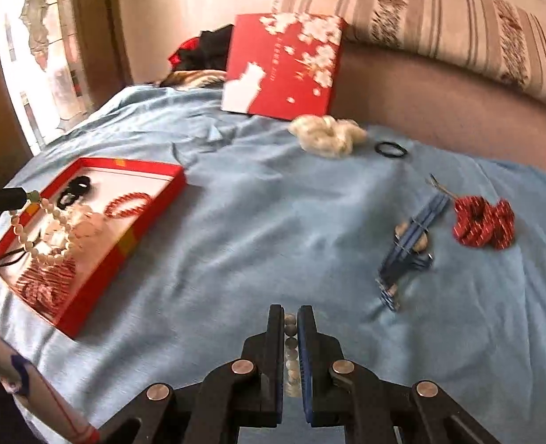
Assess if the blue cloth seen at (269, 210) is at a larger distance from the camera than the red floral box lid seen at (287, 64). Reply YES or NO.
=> NO
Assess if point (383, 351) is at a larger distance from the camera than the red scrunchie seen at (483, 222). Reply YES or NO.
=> NO
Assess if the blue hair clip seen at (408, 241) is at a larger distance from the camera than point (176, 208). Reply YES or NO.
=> NO
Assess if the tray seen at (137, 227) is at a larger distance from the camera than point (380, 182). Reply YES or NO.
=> NO
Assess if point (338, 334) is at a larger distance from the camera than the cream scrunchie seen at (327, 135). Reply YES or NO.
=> NO
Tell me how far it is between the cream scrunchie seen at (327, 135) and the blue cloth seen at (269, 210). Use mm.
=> 183 mm
